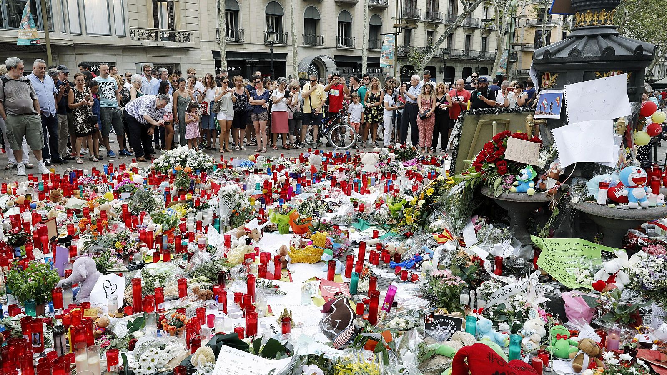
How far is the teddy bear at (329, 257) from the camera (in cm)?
442.6
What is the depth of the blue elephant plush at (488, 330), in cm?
307.8
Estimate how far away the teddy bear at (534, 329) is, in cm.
307.4
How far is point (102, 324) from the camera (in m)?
3.111
